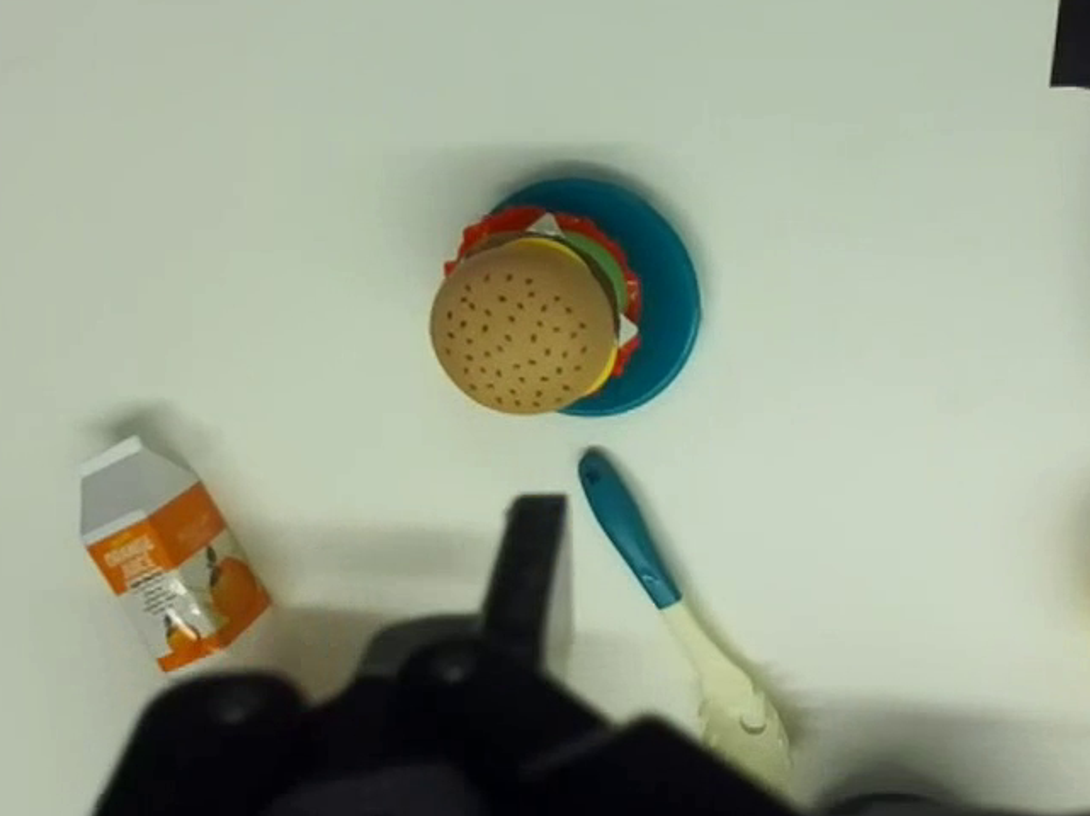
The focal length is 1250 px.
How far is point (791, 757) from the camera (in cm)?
56.3
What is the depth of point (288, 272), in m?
0.539
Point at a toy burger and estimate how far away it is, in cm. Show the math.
Position in the image: (567, 298)
Opposite edges: (437, 295), (698, 295)
Span in the image = 698 - 437 = 261 px
Actual span ≈ 10.3 cm
Depth = focal length * actual span / span in the image = 1250 * 10.3 / 261 = 49.3 cm
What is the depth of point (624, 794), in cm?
9.0
